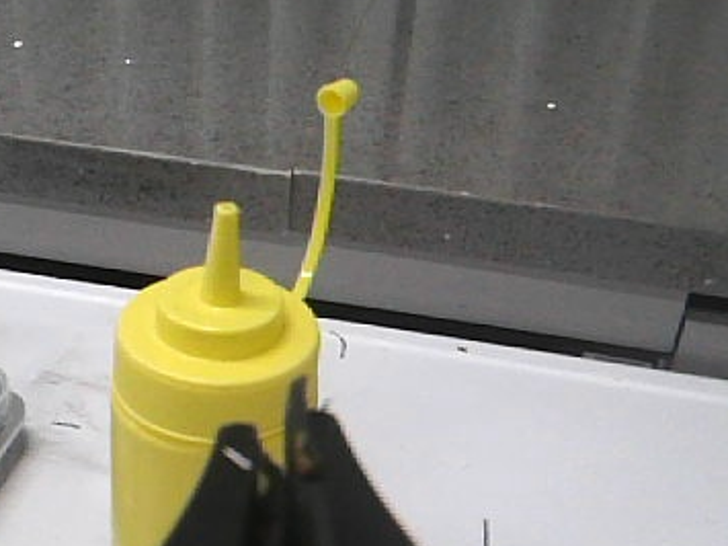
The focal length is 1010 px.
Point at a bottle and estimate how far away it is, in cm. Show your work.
Position in the image: (216, 341)
Endpoints: (119, 323), (319, 350)
Size in the image = √((319 − 119)² + (350 − 323)²) = 202 px
Physical size ≈ 5.9 cm
Distance from the camera = focal length × physical size / size in the image = 1010 × 5.9 / 202 = 29.5 cm
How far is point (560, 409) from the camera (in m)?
0.543
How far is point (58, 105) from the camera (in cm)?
63.1
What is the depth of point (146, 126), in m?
0.612
